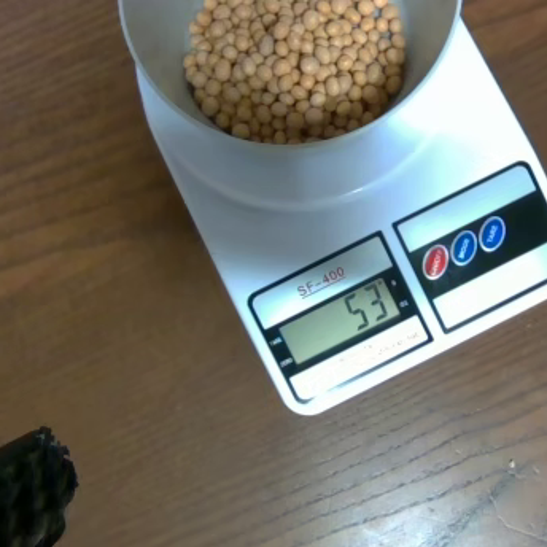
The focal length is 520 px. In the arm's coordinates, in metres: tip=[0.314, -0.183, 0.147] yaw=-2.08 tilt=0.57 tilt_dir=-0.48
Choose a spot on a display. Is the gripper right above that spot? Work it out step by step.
Display: at (363, 309)
Where the gripper would land: (320, 396)
Offset right in the image ≈ 0.019 m
Offset up in the image ≈ 0.039 m
Image right, in the arm's axes = (cos(yaw), sin(yaw)) = (cos(-2.08), sin(-2.08)) = (-0.487, -0.873)
Image up, in the arm's axes = (-sin(yaw), cos(yaw)) = (0.873, -0.487)
Move = offset right · image right + offset up · image up = 0.019 · (-0.487, -0.873) + 0.039 · (0.873, -0.487) = (0.025, -0.036) m
Goal = tip + move = (0.314, -0.183) + (0.025, -0.036) = (0.339, -0.219) m
Length of the move = √(0.025² + (-0.036)²) = 0.044 m
Lined up (within 0.02 m)? 0.044 ≥ 0.02, so no
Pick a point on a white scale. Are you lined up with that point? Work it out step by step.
White scale: at (372, 272)
Where the gripper would land: (320, 396)
Offset right in the image ≈ 0.024 m
Offset up in the image ≈ 0.056 m
Image right, in the arm's axes = (cos(yaw), sin(yaw)) = (cos(-2.08), sin(-2.08)) = (-0.487, -0.873)
Image up, in the arm's axes = (-sin(yaw), cos(yaw)) = (0.873, -0.487)
Move = offset right · image right + offset up · image up = 0.024 · (-0.487, -0.873) + 0.056 · (0.873, -0.487) = (0.037, -0.048) m
Goal = tip + move = (0.314, -0.183) + (0.037, -0.048) = (0.351, -0.231) m
Length of the move = √(0.037² + (-0.048)²) = 0.061 m
Lined up (within 0.02 m)? 0.061 ≥ 0.02, so no
